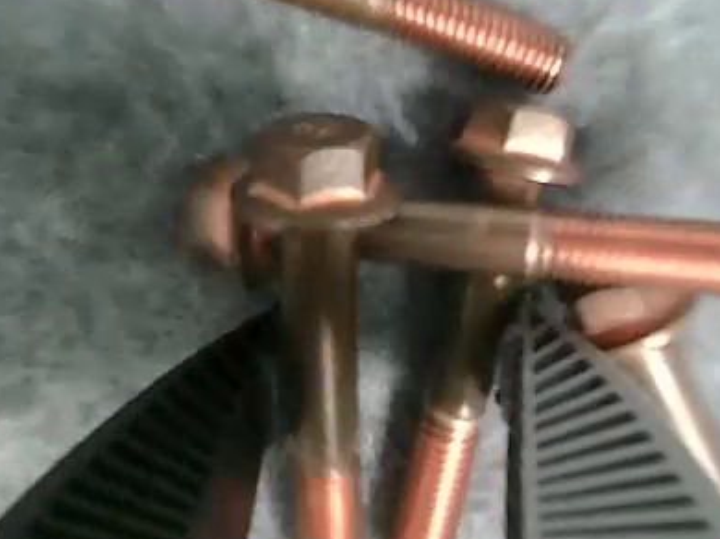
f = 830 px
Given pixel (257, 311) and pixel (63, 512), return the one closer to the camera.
Pixel (63, 512) is closest.
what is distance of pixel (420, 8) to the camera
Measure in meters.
Roughly 0.108 m.
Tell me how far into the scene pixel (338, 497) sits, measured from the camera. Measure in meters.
Estimated at 0.117 m.
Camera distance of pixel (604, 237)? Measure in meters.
Maybe 0.108 m.
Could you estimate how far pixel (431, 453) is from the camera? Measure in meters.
About 0.124 m.
